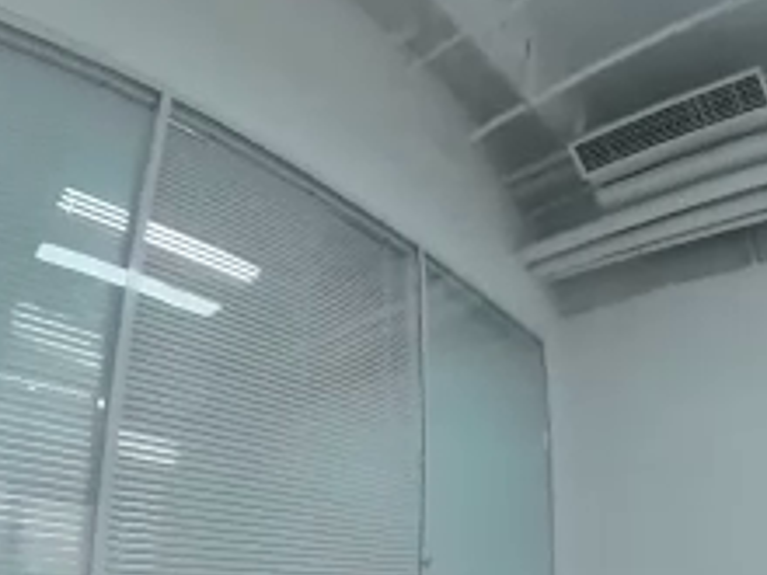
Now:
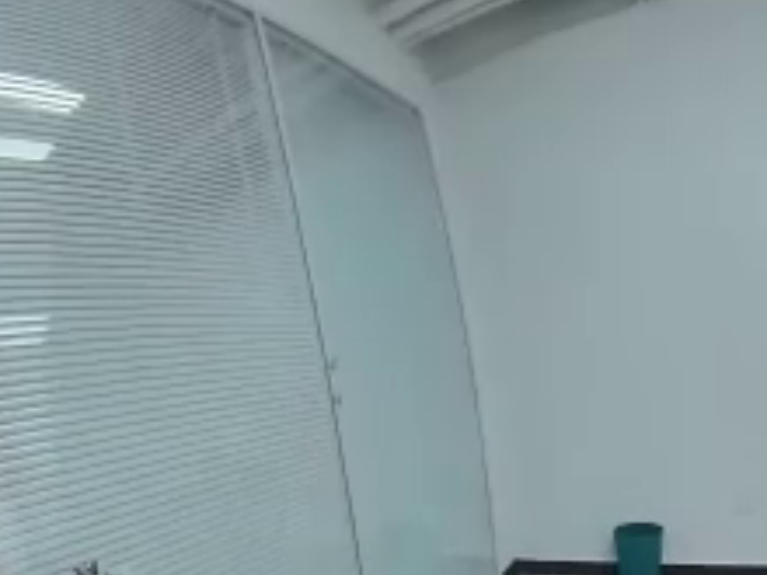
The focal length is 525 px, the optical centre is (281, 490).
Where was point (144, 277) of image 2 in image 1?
[293, 461]
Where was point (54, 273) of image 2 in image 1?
[226, 444]
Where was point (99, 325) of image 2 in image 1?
[250, 494]
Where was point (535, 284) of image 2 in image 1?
[623, 515]
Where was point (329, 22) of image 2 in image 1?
[479, 258]
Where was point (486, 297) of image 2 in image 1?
[576, 520]
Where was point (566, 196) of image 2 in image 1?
[664, 439]
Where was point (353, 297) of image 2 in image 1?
[457, 506]
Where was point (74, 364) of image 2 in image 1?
[224, 520]
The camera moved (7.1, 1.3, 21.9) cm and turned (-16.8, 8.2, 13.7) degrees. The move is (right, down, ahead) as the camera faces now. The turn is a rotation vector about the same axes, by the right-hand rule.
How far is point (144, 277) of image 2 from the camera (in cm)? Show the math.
Match in image 1: (293, 461)
Lens distortion: too large to triangulate
Estimated depth ≈ 111.0 cm
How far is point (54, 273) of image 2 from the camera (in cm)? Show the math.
Match in image 1: (226, 444)
Lens distortion: too large to triangulate
Estimated depth ≈ 95.8 cm
